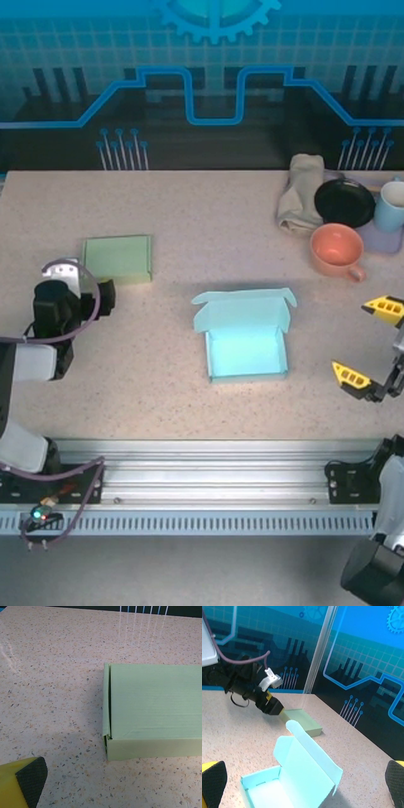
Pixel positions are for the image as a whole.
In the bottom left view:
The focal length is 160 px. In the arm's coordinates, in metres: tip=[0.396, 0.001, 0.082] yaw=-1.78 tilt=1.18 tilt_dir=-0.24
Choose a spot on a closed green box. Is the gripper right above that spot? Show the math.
Closed green box: at (174, 711)
Where the gripper would land: (119, 795)
Offset right in the picture ≈ 0.050 m
Offset up in the picture ≈ 0.067 m
Picture right, in the arm's axes = (cos(yaw), sin(yaw)) = (cos(-1.78), sin(-1.78)) = (-0.208, -0.978)
Picture up, in the arm's axes = (-sin(yaw), cos(yaw)) = (0.978, -0.208)
Move = offset right * picture right + offset up * picture up = 0.050 * (-0.208, -0.978) + 0.067 * (0.978, -0.208) = (0.055, -0.063) m
New position = tip + move = (0.396, 0.001) + (0.055, -0.063) = (0.451, -0.062) m
Length of the move = sqrt(0.055^2 + (-0.063)^2) = 0.084 m
Lined up (within 0.02 m)? 0.084 >= 0.02, so no
